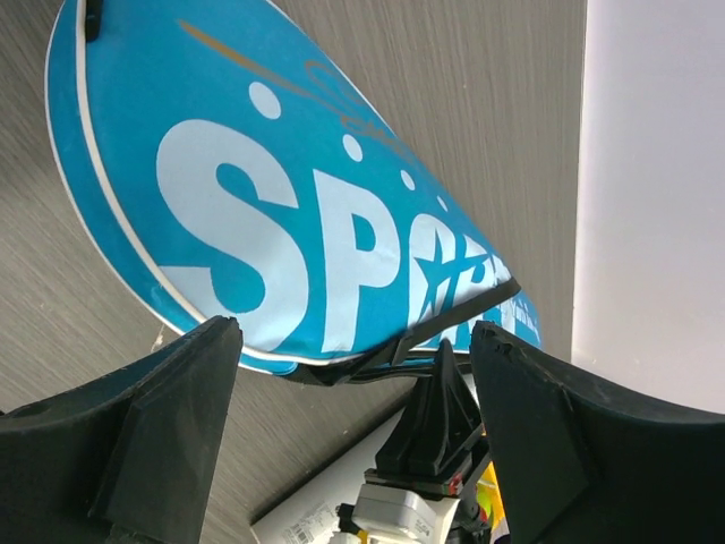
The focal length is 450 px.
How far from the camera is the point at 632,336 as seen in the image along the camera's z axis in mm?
846

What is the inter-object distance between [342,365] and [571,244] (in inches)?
25.41

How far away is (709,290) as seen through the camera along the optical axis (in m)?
0.67

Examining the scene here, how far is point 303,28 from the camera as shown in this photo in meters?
0.32

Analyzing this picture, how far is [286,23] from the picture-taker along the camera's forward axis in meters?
0.29

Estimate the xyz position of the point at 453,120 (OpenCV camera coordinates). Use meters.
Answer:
(0.094, -0.160, 0.462)

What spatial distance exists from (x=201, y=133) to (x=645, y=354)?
3.038ft

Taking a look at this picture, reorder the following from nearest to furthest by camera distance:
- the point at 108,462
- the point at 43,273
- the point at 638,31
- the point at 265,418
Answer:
the point at 108,462 < the point at 43,273 < the point at 265,418 < the point at 638,31

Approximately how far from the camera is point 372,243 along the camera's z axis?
27.2cm

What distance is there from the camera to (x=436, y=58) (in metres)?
0.42

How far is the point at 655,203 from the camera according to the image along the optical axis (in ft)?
2.14

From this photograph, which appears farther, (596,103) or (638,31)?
(596,103)

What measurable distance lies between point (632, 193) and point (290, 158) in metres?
0.63

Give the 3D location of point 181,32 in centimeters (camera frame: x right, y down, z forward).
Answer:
(-8.2, -10.9, 19.8)

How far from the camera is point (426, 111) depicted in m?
0.43

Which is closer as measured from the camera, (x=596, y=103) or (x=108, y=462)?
(x=108, y=462)

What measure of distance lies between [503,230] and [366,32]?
336 mm

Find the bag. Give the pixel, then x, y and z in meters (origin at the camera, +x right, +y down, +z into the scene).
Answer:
[227,171], at (-0.060, -0.045, 0.194)
